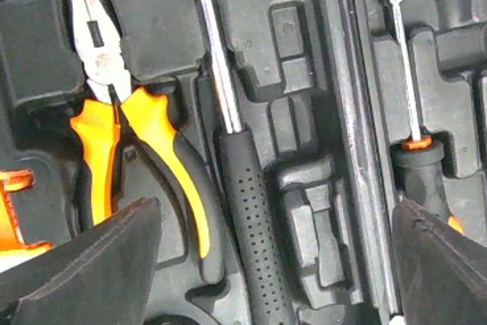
### In a mirrored copy of this image, which would be further left, the black-and-orange screwdriver at column 417, row 159 or the orange-handled pliers at column 97, row 126?
the black-and-orange screwdriver

### If this photo were rotated a quarter turn clockwise, would the orange-handled pliers at column 97, row 126 end up below or above the black-and-orange screwdriver at column 417, row 159?
above

